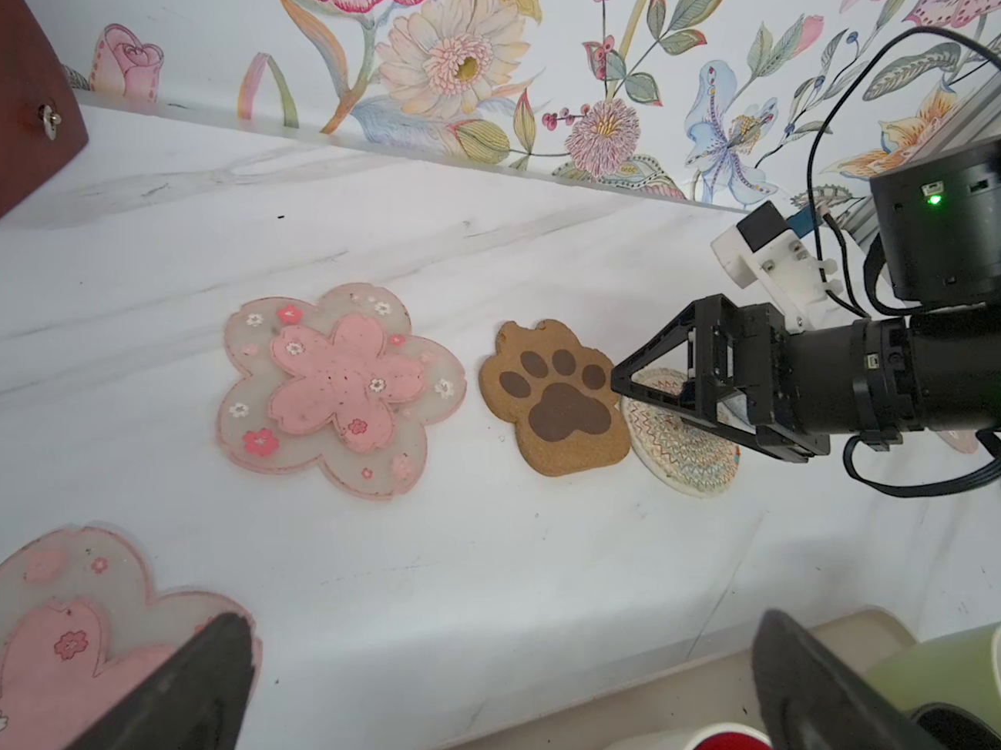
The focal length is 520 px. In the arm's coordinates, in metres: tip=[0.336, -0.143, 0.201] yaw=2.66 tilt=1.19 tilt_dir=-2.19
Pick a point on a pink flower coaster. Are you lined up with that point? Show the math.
Pink flower coaster: pixel (343, 389)
Spot straight below the gripper: (360, 749)
Offset right in the image ≈ -0.040 m
Offset up in the image ≈ 0.173 m
Image right, in the arm's axes = (cos(yaw), sin(yaw)) = (cos(2.66), sin(2.66)) = (-0.886, 0.463)
Image up, in the arm's axes = (-sin(yaw), cos(yaw)) = (-0.463, -0.886)
Move = offset right × image right + offset up × image up = -0.040 × (-0.886, 0.463) + 0.173 × (-0.463, -0.886) = (-0.045, -0.172) m
New position = tip + move = (0.336, -0.143) + (-0.045, -0.172) = (0.291, -0.315) m
Distance to move = √((-0.045)² + (-0.172)²) = 0.178 m
Lined up (within 0.02 m)? 0.178 ≥ 0.02, so no
